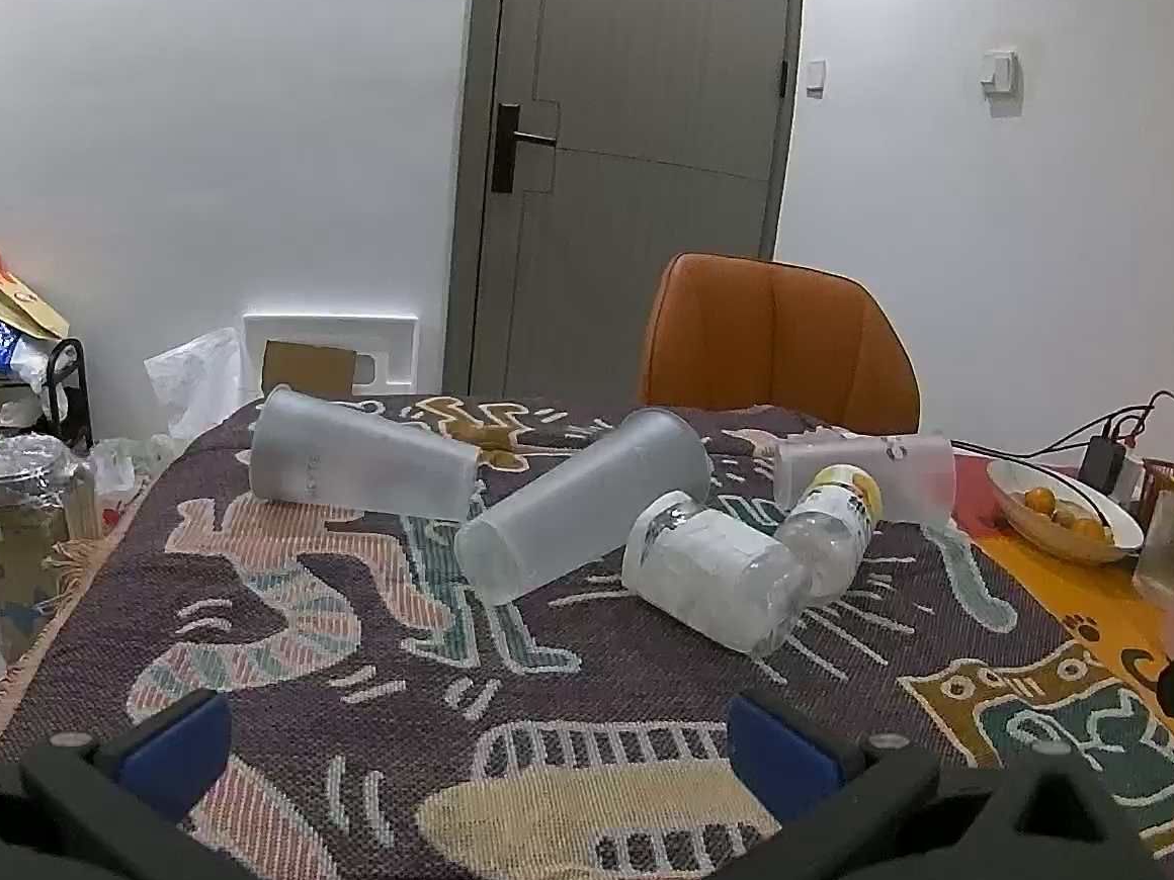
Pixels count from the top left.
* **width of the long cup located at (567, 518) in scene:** 6cm
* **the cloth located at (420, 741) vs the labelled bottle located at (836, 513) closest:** the cloth
